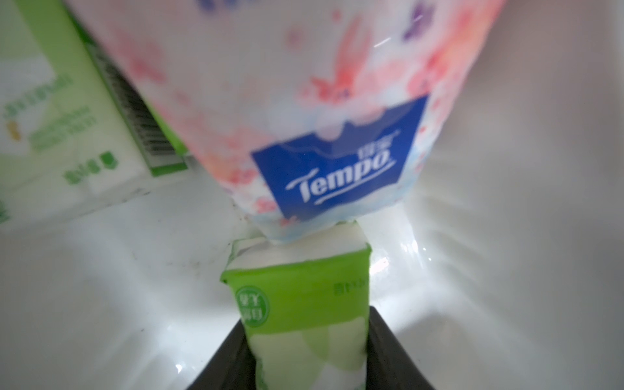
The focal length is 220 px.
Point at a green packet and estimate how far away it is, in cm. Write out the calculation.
Location: (297, 285)
Opposite edges: (238, 306), (368, 306)
Apparent size = 368 - 238 = 130 px
Physical size ≈ 4.1 cm
Depth = focal length · physical size / apparent size = 220 · 4.1 / 130 = 6.9 cm
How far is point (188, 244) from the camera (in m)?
0.098
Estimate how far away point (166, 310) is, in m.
0.106
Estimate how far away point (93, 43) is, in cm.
5.9
